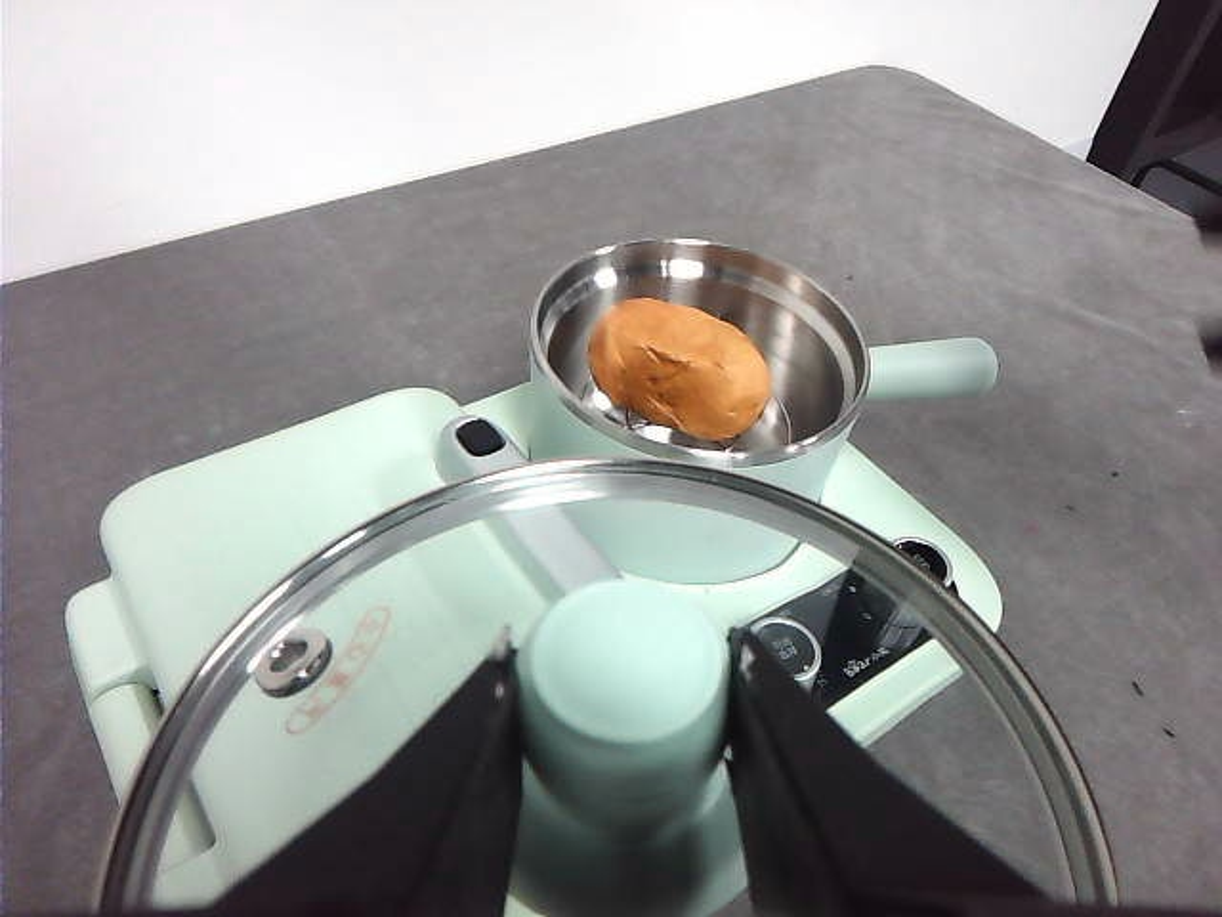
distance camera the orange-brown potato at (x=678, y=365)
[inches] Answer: About 15.5 inches from the camera.
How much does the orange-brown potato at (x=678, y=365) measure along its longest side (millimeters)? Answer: Somewhere around 90 millimeters.
